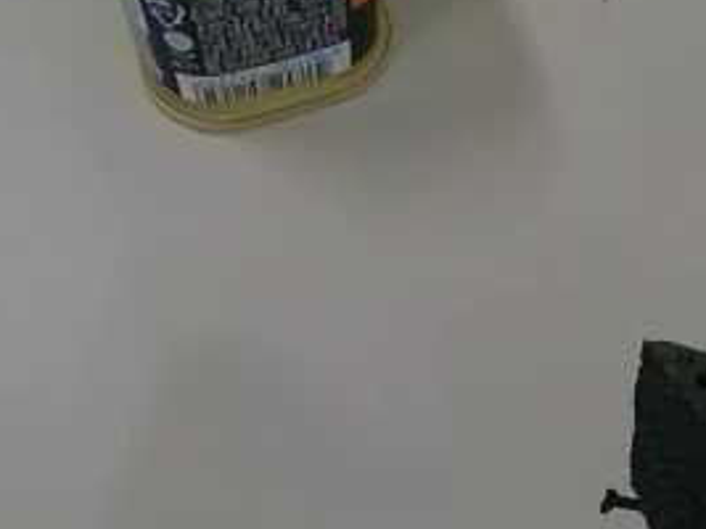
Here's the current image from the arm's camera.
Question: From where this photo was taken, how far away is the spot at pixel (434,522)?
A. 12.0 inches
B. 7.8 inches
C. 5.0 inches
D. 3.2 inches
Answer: B

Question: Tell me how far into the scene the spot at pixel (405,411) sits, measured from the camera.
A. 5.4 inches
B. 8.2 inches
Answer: B

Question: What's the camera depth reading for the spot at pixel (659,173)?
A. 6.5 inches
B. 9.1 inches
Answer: B

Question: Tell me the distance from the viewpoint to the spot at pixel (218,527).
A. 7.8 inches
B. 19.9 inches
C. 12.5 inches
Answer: A

